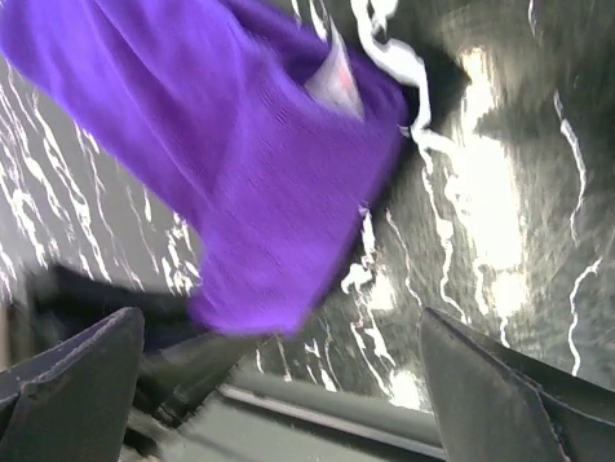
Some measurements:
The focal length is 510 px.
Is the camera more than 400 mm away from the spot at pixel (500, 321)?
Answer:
no
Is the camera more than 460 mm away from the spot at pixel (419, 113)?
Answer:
no
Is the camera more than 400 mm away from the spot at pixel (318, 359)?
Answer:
no
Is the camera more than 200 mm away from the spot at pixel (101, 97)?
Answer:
yes
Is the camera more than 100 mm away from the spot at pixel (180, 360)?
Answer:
yes
